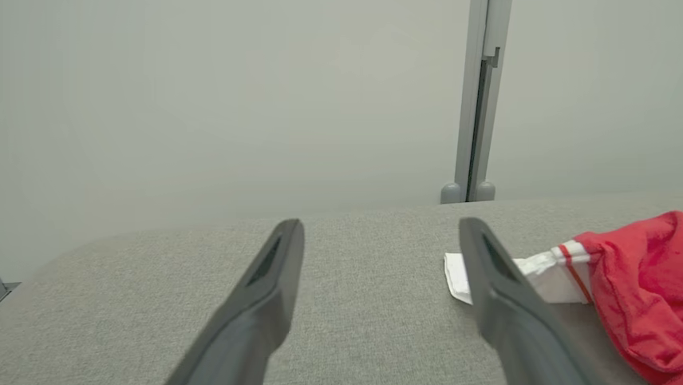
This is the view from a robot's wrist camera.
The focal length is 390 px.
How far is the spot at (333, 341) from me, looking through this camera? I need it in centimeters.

27.8

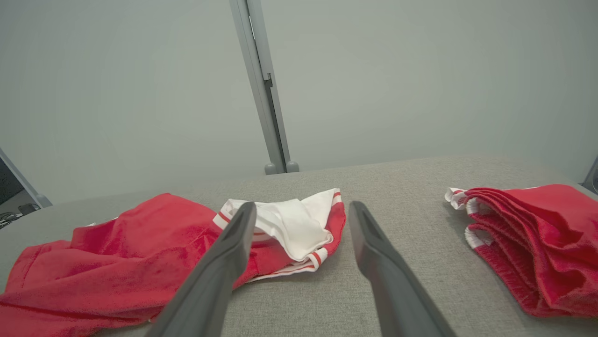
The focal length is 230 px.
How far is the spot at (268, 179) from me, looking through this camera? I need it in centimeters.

42.0

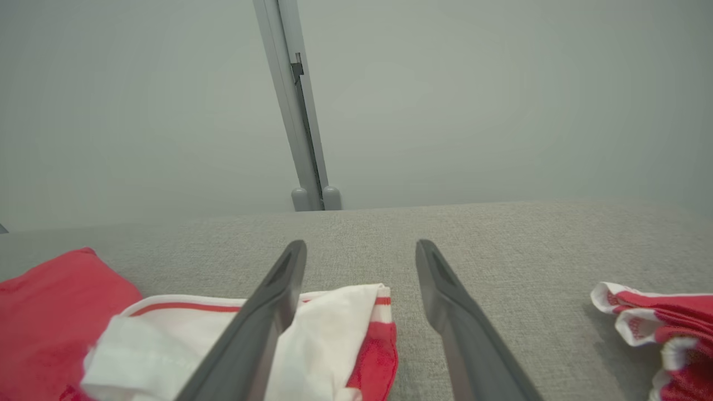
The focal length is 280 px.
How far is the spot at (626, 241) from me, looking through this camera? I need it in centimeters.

22.6

